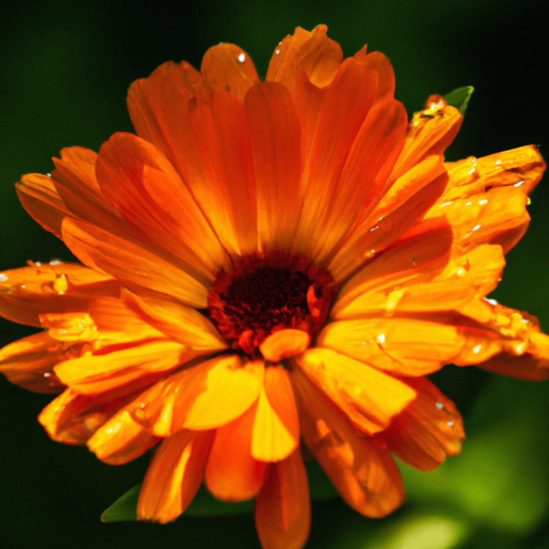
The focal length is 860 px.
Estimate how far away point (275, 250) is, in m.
0.118
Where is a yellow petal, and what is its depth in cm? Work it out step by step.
Location: (356, 387)
Edge pixels: (299, 356), (398, 412)
Apparent span = √((398 - 299)² + (412 - 356)²) = 114 px
True span ≈ 1.1 cm
Depth = focal length × true span / apparent span = 860 × 1.1 / 114 = 8.3 cm
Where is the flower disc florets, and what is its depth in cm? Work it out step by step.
Location: (269, 298)
Edge pixels: (210, 313), (333, 284)
Apparent span = √((333 - 210)² + (313 - 284)²) = 126 px
True span ≈ 1.7 cm
Depth = focal length × true span / apparent span = 860 × 1.7 / 126 = 11.6 cm
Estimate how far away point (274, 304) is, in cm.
11.4
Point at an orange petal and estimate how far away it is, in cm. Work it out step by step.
Location: (333, 145)
Edge pixels: (302, 250), (358, 62)
Apparent span = √((358 - 302)² + (250 - 62)²) = 196 px
True span ≈ 2.2 cm
Depth = focal length × true span / apparent span = 860 × 2.2 / 196 = 9.7 cm
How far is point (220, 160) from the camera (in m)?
0.103
